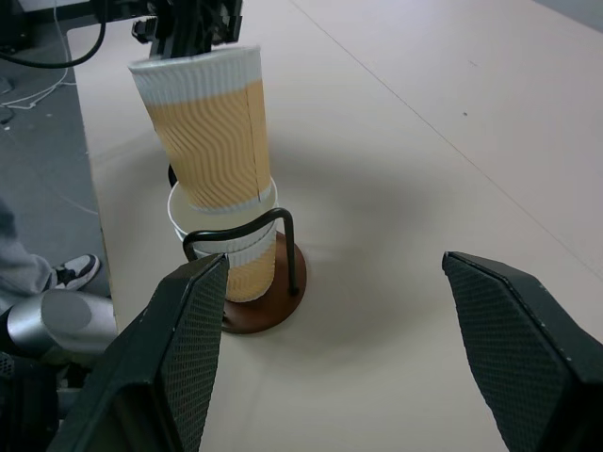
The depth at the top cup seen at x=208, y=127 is nineteen centimetres.
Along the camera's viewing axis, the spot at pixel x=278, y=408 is twenty-seven centimetres out.
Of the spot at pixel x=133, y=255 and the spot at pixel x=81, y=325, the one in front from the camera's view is the spot at pixel x=133, y=255.
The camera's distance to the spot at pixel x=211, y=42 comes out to twenty-three centimetres.
